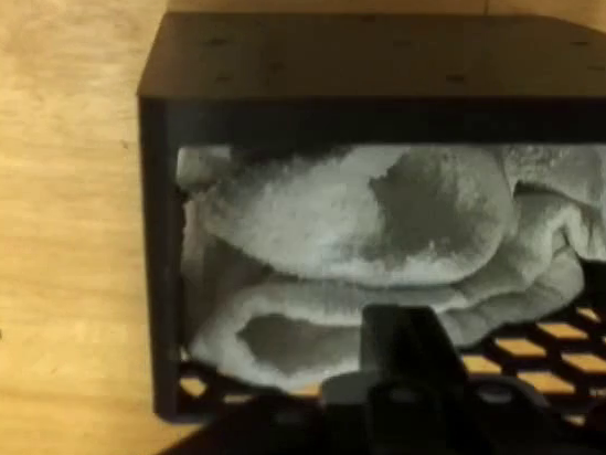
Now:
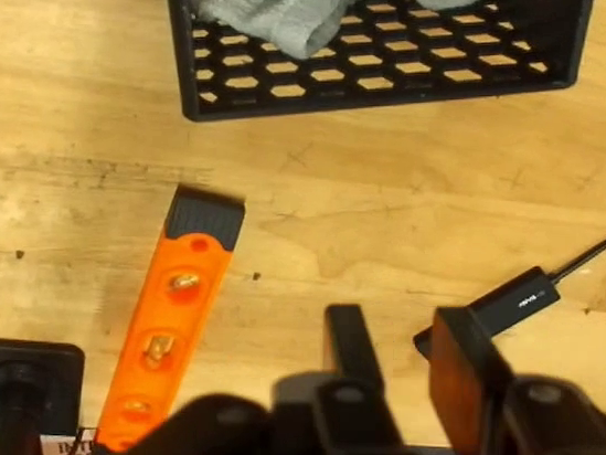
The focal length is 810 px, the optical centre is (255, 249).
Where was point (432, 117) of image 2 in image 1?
hidden
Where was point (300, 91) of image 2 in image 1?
hidden
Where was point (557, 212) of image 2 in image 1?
out of view
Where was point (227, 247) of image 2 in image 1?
out of view
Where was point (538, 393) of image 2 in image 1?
on the gripper
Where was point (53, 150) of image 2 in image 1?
out of view
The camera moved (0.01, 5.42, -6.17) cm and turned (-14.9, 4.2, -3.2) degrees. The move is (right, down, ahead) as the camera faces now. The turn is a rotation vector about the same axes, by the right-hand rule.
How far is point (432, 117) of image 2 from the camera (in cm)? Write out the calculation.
In image 1: hidden, so can't triangulate
Depth by eye ≈ 43.4 cm
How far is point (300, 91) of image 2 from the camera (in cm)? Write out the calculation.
In image 1: hidden, so can't triangulate
Depth by eye ≈ 28.6 cm
